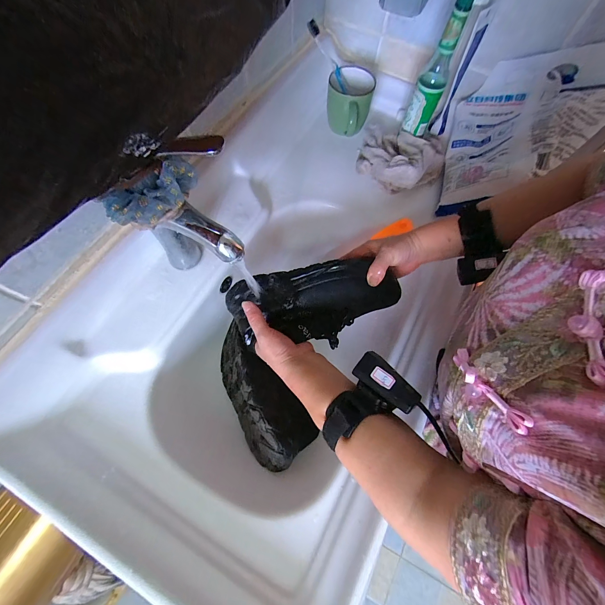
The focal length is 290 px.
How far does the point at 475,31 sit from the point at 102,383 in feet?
2.43

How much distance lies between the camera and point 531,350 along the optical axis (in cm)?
18.2

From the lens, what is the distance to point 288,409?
0.43 metres

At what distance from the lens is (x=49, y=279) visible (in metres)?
0.35

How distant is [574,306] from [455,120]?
53.4 centimetres

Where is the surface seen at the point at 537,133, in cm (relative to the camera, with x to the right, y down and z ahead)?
(36.3, -26.1, 44.3)

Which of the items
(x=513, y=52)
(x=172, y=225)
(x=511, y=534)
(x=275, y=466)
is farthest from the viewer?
(x=513, y=52)

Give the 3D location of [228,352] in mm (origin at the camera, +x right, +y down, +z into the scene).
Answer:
(-123, 84, 488)

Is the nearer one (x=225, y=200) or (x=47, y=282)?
(x=47, y=282)

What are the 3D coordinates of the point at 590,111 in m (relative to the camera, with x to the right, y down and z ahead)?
(0.437, -0.290, 0.434)

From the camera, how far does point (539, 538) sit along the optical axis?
14.7cm

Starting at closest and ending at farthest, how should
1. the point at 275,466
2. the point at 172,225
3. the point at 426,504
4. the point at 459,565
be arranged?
1. the point at 459,565
2. the point at 426,504
3. the point at 172,225
4. the point at 275,466

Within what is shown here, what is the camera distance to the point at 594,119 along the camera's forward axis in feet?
1.43

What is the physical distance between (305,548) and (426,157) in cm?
61.7

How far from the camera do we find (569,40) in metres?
0.45

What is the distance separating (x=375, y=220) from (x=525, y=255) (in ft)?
1.15

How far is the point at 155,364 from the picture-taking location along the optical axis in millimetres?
411

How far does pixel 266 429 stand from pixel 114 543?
19.2 centimetres

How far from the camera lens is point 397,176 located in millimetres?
504

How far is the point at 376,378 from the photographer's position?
0.992 feet

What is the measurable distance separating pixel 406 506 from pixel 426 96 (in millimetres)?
573

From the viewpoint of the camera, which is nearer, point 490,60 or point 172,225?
point 172,225

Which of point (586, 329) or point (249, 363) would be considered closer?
point (586, 329)
